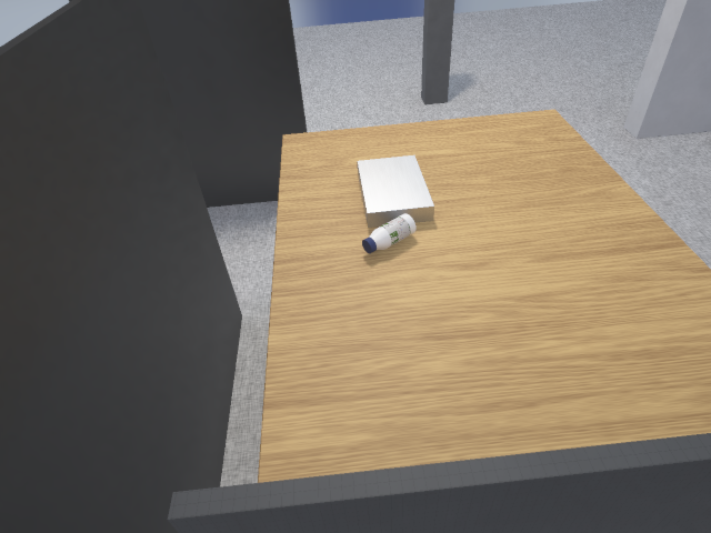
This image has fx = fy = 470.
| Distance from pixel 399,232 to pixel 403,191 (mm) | 136 |
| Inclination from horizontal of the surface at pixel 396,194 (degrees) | 0 |
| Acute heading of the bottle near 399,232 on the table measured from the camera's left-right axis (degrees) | 38 |
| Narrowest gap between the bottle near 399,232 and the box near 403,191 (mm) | 10 |
